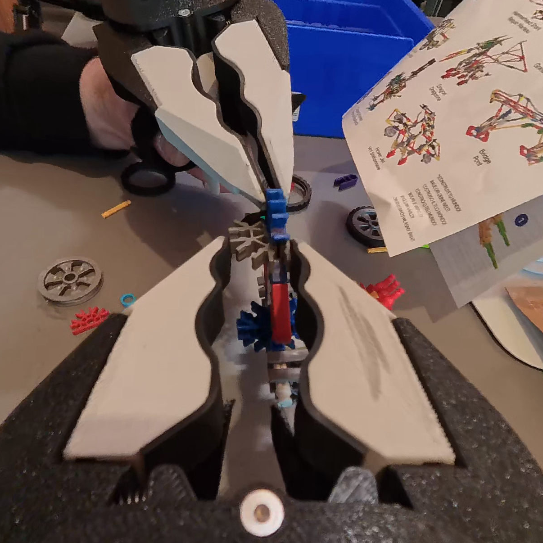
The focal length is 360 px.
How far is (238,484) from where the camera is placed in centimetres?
17.4

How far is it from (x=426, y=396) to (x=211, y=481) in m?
0.14

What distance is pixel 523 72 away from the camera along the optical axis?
0.18 m

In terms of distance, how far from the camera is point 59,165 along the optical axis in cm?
31.9

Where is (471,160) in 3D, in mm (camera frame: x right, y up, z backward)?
(94, 51, -174)

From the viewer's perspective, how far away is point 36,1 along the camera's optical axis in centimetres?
45.1

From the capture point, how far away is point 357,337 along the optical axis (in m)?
0.09

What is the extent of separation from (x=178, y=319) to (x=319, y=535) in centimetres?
5.8

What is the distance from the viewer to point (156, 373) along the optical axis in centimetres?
7.7

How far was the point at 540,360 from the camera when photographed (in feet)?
0.78

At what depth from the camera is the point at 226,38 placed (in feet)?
0.59

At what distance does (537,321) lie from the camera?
0.25 meters

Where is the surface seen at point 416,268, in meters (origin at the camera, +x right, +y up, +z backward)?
(0.113, 0.000, -0.287)

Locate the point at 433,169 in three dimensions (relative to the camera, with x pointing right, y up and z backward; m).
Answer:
(0.081, 0.050, -0.185)
